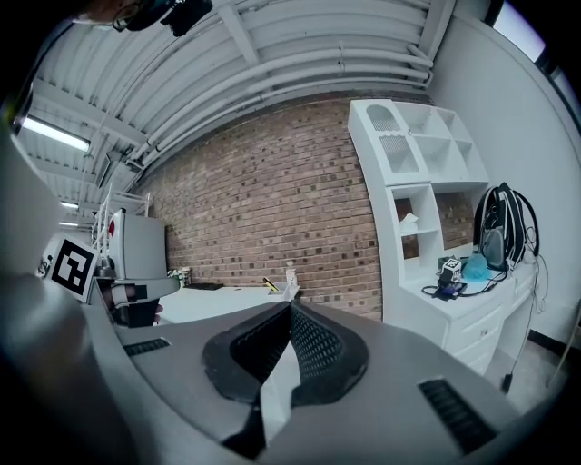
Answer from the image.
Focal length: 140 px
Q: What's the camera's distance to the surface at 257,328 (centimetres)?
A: 7 centimetres from the camera.
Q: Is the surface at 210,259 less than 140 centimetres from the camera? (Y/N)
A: Y
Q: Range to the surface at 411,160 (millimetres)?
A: About 566 millimetres from the camera.
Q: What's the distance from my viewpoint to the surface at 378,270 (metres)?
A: 0.84 metres, roughly.
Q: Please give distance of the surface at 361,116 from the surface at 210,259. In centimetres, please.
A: They're about 159 centimetres apart.
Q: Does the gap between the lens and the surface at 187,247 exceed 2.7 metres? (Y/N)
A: N
